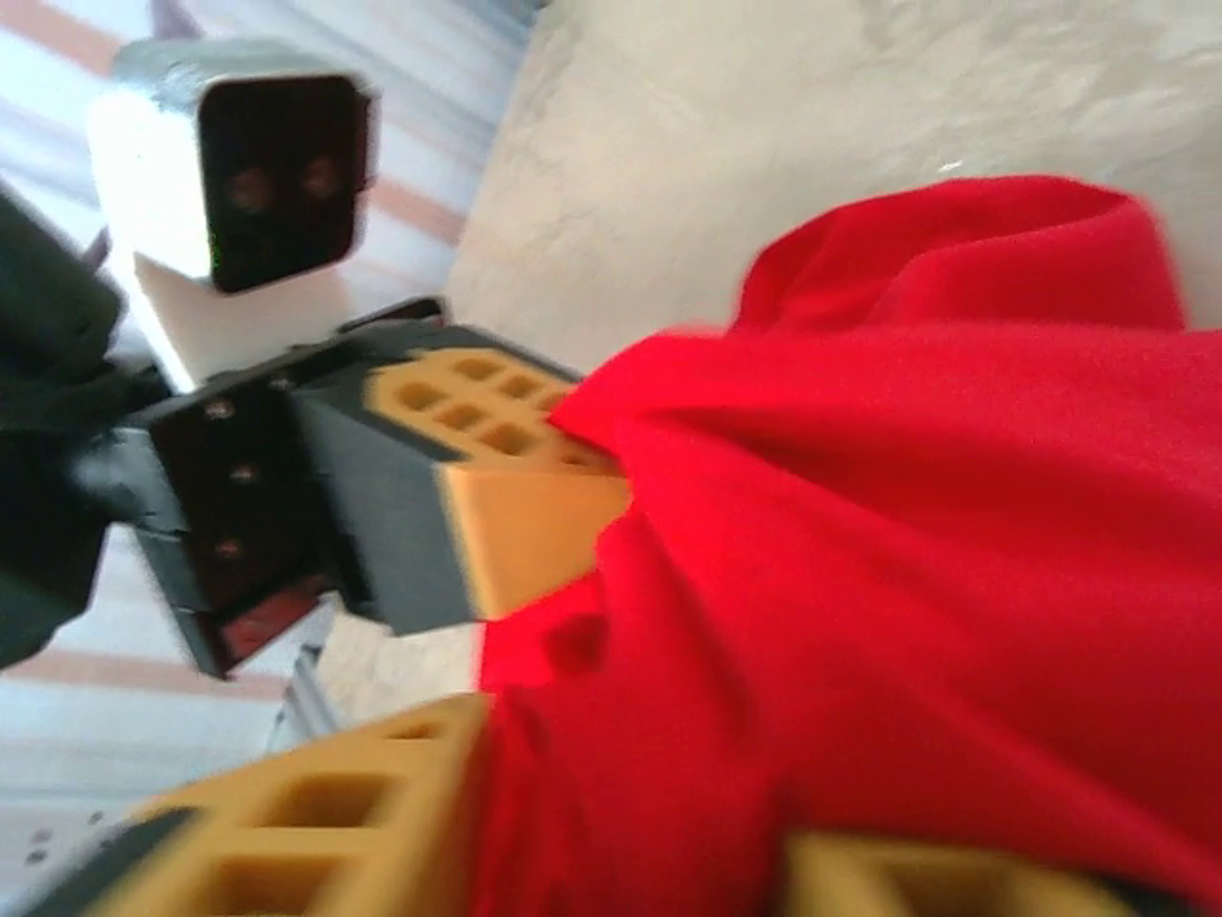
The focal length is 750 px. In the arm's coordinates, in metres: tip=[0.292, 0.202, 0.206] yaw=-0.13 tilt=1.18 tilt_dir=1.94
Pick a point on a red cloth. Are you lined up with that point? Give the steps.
Red cloth: pixel (902, 593)
Spot straight below the gripper: (612, 725)
Offset right in the picture ~ 0.039 m
Offset up in the picture ~ 0.008 m
Picture right, in the arm's axes = (cos(yaw), sin(yaw)) = (cos(-0.13), sin(-0.13)) = (0.992, -0.130)
Picture up, in the arm's axes = (-sin(yaw), cos(yaw)) = (0.130, 0.992)
Move = offset right * picture right + offset up * picture up = 0.039 * (0.992, -0.130) + 0.008 * (0.130, 0.992) = (0.040, 0.003) m
Goal = tip + move = (0.292, 0.202) + (0.040, 0.003) = (0.332, 0.205) m
Length of the move = sqrt(0.040**2 + 0.003**2) = 0.040 m
Lined up (within 0.02 m)? 0.040 >= 0.02, so no
